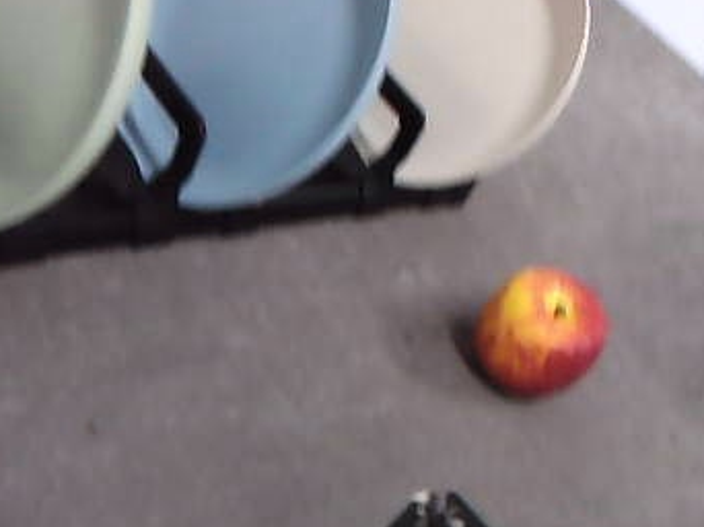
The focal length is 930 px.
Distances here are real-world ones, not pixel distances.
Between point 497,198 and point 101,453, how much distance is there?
15.06 inches

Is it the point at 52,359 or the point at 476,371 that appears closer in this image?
the point at 52,359

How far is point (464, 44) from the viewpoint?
649mm

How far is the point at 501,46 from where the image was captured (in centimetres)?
63.7

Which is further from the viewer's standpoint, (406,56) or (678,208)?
(678,208)

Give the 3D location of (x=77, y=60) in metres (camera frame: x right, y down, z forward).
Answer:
(-0.123, -0.091, 0.445)

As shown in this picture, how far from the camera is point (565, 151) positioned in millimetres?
803

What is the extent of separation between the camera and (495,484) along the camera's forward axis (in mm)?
491

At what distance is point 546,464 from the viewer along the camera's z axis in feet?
1.692

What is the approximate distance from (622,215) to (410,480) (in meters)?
0.382

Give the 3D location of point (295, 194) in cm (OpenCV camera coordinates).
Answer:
(-3.4, -4.1, 57.1)

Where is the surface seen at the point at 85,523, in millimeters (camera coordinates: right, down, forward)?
(-110, 108, 394)

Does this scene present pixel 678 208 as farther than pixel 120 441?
Yes

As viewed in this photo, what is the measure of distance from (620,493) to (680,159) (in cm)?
46.2

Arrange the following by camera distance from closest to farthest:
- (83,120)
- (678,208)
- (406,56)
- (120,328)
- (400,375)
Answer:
(83,120)
(120,328)
(400,375)
(406,56)
(678,208)

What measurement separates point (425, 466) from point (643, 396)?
7.56 inches

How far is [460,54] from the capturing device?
0.647 m

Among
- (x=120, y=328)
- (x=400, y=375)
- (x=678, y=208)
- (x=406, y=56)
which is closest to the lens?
(x=120, y=328)

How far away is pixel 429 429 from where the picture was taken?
50.2 centimetres

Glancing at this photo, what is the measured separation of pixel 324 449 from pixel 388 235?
19.3 centimetres

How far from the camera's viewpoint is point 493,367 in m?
0.530

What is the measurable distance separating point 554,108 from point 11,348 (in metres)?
0.344

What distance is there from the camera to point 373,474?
46.5 centimetres
